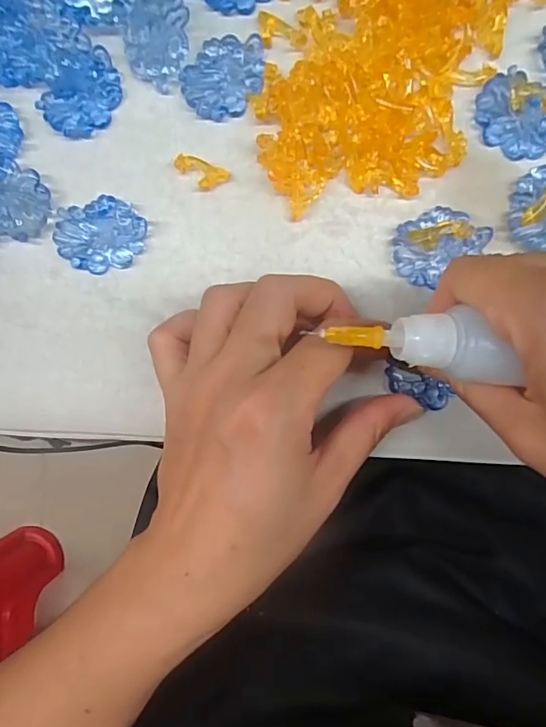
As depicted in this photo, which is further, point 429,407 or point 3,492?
point 3,492

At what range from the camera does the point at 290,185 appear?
0.658 feet

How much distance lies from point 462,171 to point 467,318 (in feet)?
0.30

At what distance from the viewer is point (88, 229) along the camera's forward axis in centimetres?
20.7

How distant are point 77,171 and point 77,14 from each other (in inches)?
2.40

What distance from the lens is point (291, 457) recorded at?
0.15m

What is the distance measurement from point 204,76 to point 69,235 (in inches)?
3.40

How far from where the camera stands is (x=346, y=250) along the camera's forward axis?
204mm

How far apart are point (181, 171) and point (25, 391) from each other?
4.47 inches

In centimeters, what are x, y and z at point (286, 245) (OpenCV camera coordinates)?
(0.6, -4.9, 20.6)

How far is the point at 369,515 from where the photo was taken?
0.983 feet

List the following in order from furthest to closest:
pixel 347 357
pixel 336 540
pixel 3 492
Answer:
pixel 3 492 > pixel 336 540 > pixel 347 357

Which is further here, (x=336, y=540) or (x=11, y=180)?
(x=336, y=540)

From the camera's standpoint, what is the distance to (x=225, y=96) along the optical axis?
206 mm

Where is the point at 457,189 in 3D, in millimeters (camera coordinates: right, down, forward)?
(76, -72, 202)

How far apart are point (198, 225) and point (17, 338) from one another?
0.296 ft

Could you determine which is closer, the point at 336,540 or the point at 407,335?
the point at 407,335

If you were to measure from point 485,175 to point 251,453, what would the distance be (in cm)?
14.9

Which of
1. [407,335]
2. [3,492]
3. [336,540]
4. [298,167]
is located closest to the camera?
[407,335]

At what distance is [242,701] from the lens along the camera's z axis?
0.20 m

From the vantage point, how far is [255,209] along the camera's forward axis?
20.7 cm

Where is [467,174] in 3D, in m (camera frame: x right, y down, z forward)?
(0.080, -0.078, 0.202)

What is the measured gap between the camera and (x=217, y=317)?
0.18 m
